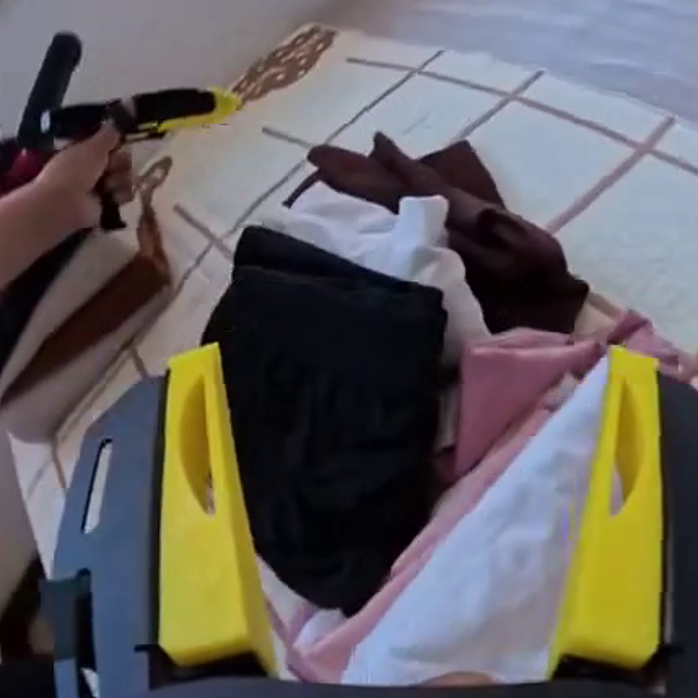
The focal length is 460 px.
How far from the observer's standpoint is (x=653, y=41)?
1.423 feet

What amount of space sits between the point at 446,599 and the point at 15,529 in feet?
4.806

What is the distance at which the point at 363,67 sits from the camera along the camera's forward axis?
64.6cm

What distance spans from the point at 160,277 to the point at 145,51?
51.9cm

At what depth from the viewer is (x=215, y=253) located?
0.578 meters

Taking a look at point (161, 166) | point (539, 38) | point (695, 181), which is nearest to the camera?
point (695, 181)

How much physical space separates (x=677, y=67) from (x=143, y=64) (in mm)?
872

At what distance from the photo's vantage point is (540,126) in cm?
43.5

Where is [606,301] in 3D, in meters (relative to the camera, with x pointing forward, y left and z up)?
(0.319, -0.198, 0.041)

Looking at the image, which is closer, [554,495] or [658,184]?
[554,495]

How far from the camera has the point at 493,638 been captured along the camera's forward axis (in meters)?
0.183

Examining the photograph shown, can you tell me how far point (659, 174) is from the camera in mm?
346

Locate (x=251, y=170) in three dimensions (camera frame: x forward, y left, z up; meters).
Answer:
(0.633, 0.144, 0.256)

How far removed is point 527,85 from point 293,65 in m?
0.466

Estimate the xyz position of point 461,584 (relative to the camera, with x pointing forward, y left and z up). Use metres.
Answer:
(0.195, -0.052, -0.113)

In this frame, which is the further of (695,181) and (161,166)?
(161,166)

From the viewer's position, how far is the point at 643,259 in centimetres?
31.9

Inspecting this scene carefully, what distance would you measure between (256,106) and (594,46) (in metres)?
0.536

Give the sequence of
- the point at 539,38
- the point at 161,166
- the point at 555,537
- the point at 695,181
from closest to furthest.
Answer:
the point at 555,537 → the point at 695,181 → the point at 539,38 → the point at 161,166

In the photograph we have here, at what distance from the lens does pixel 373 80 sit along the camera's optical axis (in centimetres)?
61.5

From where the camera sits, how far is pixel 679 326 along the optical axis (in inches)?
11.12

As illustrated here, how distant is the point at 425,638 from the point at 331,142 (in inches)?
22.34

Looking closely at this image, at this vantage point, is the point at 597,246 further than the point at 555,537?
Yes
